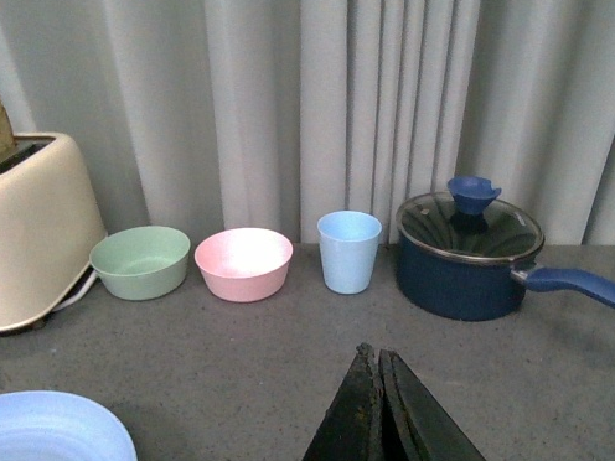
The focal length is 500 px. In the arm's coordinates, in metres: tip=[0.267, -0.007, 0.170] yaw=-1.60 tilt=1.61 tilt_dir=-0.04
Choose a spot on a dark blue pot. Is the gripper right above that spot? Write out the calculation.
Dark blue pot: pixel (473, 263)
Where the gripper would land: below the picture
Gap right in the picture ≈ 0.142 m
Gap up in the picture ≈ 0.371 m
Picture right, in the arm's axes = (cos(yaw), sin(yaw)) = (cos(-1.60), sin(-1.60)) = (-0.029, -1.000)
Picture up, in the arm's axes = (-sin(yaw), cos(yaw)) = (1.000, -0.029)
Move = gap right * picture right + gap up * picture up = 0.142 * (-0.029, -1.000) + 0.371 * (1.000, -0.029) = (0.367, -0.153) m
New position = tip + move = (0.267, -0.007) + (0.367, -0.153) = (0.634, -0.160) m
Distance to move = sqrt(0.367^2 + (-0.153)^2) = 0.398 m
Lined up (within 0.02 m)? 0.398 >= 0.02, so no
